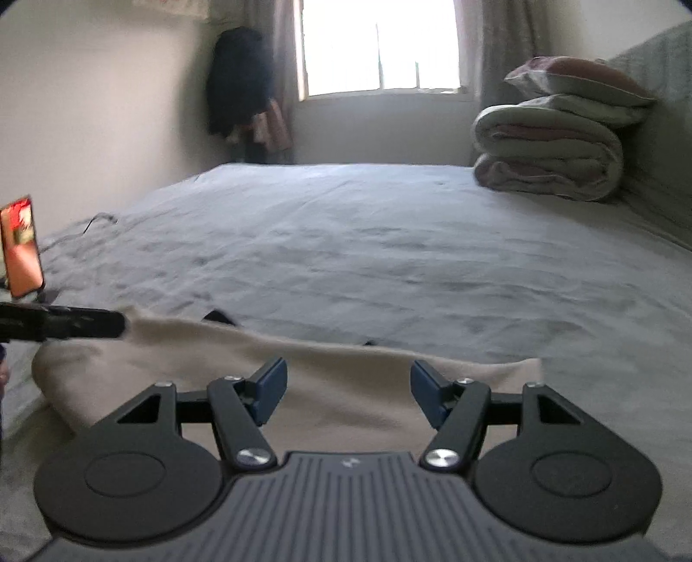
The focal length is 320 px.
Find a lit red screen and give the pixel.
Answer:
[22, 247]

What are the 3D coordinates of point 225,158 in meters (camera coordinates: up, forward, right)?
(1.131, 2.507, -1.076)

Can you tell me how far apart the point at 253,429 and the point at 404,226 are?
1.683 ft

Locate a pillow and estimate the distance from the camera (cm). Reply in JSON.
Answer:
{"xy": [580, 80], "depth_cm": 60.5}

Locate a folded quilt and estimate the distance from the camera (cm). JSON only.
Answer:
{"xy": [549, 151], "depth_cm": 75.7}

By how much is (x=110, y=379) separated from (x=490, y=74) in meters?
2.469

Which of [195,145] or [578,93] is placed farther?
[195,145]

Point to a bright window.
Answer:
(381, 48)

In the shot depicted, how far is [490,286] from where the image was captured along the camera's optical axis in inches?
13.32

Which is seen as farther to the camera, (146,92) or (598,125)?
(146,92)

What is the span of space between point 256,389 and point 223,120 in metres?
2.683

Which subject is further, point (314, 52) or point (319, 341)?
point (314, 52)

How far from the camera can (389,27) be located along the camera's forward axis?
6.491 ft

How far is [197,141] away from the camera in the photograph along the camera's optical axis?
7.153 feet

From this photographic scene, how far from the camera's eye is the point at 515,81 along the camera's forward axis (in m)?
1.028

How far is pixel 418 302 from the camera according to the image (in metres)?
0.321

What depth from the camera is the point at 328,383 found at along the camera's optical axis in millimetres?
203

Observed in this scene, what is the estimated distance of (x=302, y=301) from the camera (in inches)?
13.16

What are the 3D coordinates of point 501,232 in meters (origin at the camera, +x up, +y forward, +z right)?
(0.092, 0.494, 0.257)

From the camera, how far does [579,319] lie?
0.266 m

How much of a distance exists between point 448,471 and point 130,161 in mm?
2304
